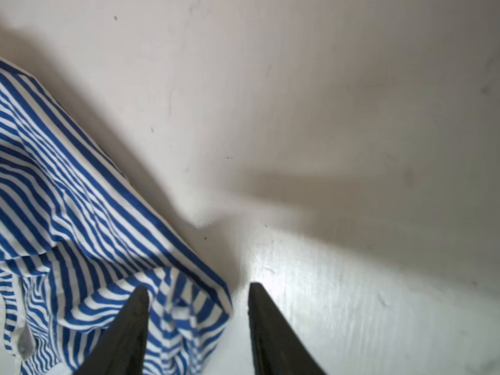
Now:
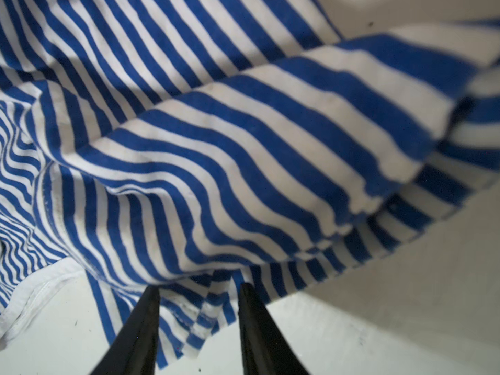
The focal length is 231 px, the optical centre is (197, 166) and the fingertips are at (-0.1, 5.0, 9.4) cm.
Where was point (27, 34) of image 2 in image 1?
[40, 231]
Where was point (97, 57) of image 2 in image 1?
[78, 241]
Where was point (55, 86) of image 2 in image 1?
[56, 266]
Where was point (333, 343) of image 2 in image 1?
out of view
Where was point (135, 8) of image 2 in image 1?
[94, 220]
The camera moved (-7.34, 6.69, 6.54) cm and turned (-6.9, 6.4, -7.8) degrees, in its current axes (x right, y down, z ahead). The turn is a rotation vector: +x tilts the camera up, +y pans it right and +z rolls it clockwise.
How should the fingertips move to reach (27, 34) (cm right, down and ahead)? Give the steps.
Match in image 1: (40, 231)
Lens distortion: small, but non-square pixels can throw off triangulation
Depth ≈ 10.0 cm
Right of the camera ≈ -7.4 cm
Down from the camera ≈ -5.3 cm
Offset = (right, down, depth) - fingertips = (-7.4, -5.3, 10.0) - (-0.1, 5.0, 9.4) = (-7.3, -10.3, 0.6) cm
Would closing now pinch that exact spot? no
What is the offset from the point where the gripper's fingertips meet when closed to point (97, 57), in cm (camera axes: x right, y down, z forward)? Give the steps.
Match in image 1: (78, 241)
Lens distortion: small, but non-square pixels can throw off triangulation
Depth ≈ 10.1 cm
Right of the camera ≈ -4.4 cm
Down from the camera ≈ -4.5 cm
Offset = (right, down, depth) - fingertips = (-4.4, -4.5, 10.1) - (-0.1, 5.0, 9.4) = (-4.3, -9.5, 0.7) cm
Would closing now pinch that exact spot? no
